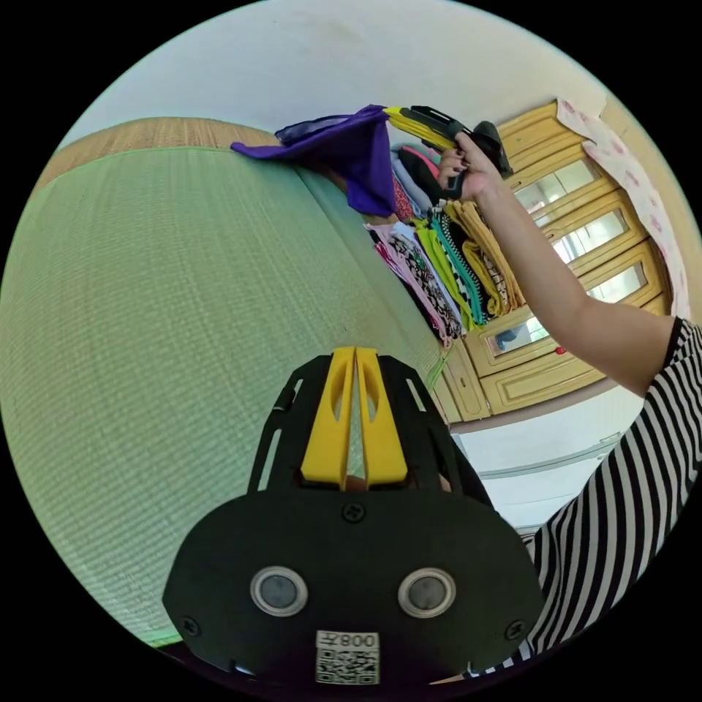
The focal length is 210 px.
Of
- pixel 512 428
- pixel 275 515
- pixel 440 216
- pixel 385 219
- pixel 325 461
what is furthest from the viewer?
pixel 512 428

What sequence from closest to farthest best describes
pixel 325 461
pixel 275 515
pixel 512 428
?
1. pixel 275 515
2. pixel 325 461
3. pixel 512 428

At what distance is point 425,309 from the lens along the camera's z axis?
0.639 metres

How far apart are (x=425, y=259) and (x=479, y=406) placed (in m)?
1.566

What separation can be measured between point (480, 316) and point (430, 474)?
645 mm

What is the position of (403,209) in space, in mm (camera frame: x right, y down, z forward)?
(250, -772, 887)

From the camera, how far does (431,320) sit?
64.2 centimetres

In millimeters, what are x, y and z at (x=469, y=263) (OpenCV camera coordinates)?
(344, -285, 526)

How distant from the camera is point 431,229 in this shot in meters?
0.534

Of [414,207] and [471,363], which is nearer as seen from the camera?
[414,207]

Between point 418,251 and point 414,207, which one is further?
point 414,207

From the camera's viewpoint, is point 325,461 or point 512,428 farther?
point 512,428

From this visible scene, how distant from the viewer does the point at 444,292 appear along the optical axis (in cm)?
59.3

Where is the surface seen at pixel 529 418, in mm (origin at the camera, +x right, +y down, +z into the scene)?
(1484, 518, 1325)

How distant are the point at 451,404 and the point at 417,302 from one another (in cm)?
139.9

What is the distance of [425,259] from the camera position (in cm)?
57.4

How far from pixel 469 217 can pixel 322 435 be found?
671 millimetres

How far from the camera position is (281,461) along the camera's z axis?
65mm

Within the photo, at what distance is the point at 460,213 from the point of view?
1.515ft

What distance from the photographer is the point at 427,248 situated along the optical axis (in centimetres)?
55.1

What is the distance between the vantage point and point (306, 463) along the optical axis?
6.5cm

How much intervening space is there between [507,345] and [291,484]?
1786 mm

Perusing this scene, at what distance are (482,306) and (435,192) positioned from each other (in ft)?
2.551
